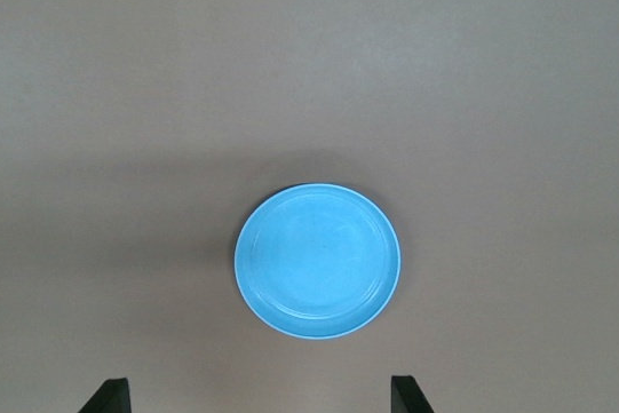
width of the blue plate at 318,256? Answer in a sentence. Edge to edge, the blue plate at 318,256 spans 19.5 cm.
From the camera, how far is the blue plate at 318,256? Answer in a sentence. From where the picture was taken, the blue plate at 318,256 is about 54.2 cm away.
